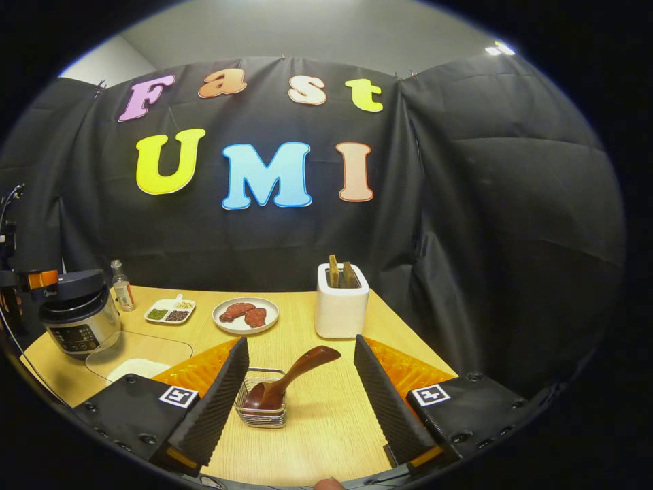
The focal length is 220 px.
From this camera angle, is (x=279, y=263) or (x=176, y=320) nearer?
(x=176, y=320)

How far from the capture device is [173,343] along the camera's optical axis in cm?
40.2

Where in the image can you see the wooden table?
(326, 435)

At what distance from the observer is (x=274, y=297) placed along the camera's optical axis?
2.459 ft

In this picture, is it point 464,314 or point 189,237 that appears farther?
point 189,237

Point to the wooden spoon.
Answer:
(289, 376)

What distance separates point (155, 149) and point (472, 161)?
132.4 centimetres

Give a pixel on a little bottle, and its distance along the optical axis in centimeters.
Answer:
(120, 286), 45.7 centimeters

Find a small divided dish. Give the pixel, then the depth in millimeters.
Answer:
[168, 314], 515 millimeters

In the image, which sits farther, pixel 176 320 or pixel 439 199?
pixel 439 199

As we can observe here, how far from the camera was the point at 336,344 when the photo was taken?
488 millimetres

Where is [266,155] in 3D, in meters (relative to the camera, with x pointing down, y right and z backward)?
(-0.430, -0.240, -0.821)

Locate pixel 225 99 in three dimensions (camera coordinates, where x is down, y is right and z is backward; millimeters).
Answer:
(-778, -440, -712)

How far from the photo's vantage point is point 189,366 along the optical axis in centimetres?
8.2

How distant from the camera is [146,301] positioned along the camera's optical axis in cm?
58.3

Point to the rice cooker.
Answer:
(78, 323)

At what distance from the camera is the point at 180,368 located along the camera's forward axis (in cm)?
7.7

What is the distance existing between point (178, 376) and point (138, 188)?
1004 mm

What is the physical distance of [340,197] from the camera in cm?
93.4

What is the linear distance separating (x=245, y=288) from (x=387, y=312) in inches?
23.41

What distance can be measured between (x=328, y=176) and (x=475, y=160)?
2.084ft

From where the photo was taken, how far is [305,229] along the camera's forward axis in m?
0.91

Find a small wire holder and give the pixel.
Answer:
(262, 412)
